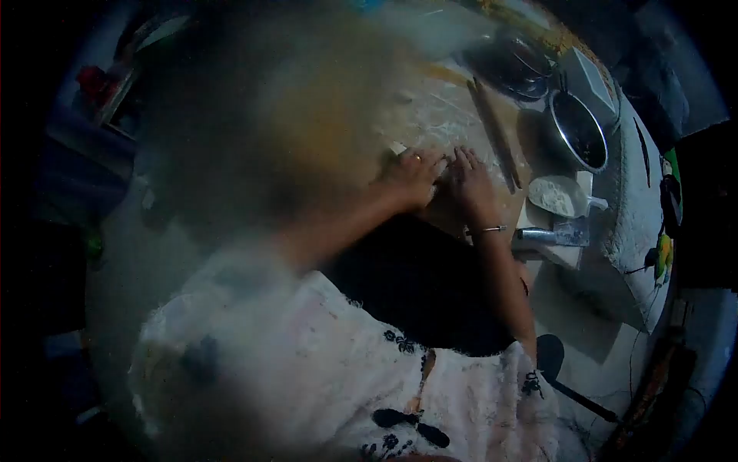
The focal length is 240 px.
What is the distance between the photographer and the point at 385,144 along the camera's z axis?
1.352ft

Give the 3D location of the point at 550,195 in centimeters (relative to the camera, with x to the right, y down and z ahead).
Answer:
(38.0, -10.1, 45.1)

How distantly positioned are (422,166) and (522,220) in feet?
0.841

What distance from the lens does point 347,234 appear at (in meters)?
0.319

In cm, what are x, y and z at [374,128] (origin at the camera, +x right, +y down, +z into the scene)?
(-2.5, -20.9, 41.7)

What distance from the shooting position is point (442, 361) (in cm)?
18.5

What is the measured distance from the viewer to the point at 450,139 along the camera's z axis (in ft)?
1.455

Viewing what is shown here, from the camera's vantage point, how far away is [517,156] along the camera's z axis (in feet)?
1.482

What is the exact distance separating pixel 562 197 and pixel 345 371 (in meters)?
0.582

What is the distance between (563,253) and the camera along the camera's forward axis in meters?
0.473

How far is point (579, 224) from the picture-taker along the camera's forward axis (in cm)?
48.4

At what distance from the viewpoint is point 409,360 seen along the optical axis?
0.586ft

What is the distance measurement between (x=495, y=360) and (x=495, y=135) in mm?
450

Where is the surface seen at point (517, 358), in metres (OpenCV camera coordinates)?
(0.140, 0.129, 0.205)

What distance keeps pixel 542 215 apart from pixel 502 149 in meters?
0.178

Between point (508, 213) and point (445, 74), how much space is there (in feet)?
1.168

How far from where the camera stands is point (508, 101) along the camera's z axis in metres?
0.491
